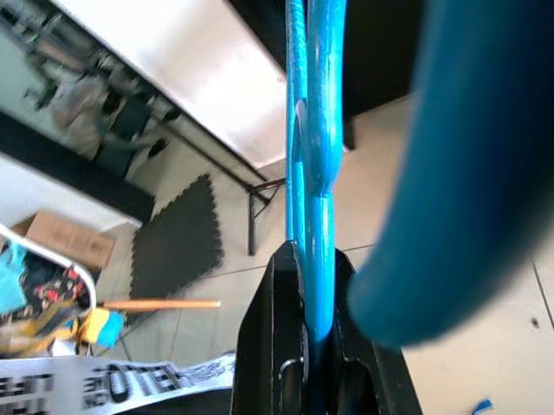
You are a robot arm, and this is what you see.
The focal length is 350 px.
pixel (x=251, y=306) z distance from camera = 0.079 m.
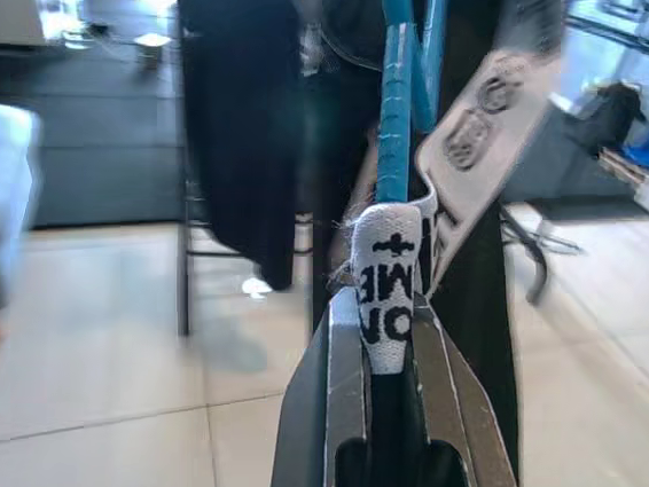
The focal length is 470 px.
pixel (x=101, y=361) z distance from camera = 0.978 m.
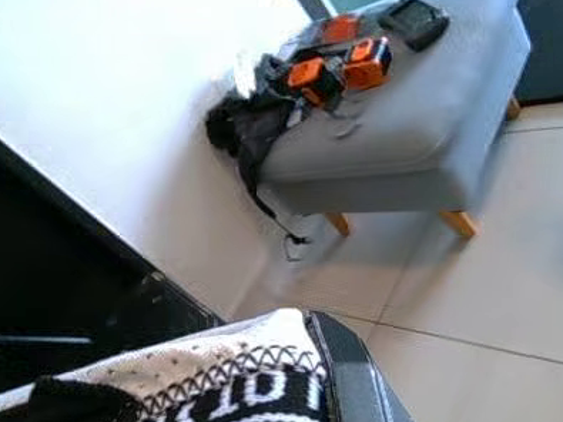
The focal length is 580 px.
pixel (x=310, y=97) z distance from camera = 1.185 m.
